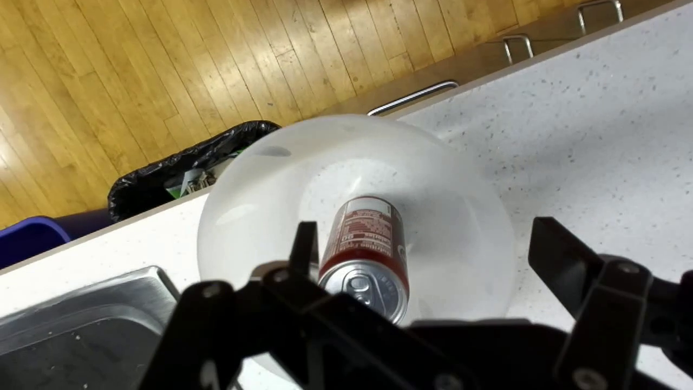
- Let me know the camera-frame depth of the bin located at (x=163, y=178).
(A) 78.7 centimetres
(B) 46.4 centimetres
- (A)
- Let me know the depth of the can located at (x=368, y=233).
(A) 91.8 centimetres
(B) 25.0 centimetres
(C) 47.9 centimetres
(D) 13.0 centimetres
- (B)
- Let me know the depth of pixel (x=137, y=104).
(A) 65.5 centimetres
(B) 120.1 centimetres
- (B)
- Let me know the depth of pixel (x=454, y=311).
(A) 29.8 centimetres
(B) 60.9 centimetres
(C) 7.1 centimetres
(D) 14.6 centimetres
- (A)
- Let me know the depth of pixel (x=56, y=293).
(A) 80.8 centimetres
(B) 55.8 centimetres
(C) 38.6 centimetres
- (C)
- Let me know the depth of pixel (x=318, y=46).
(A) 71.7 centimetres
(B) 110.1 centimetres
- (B)
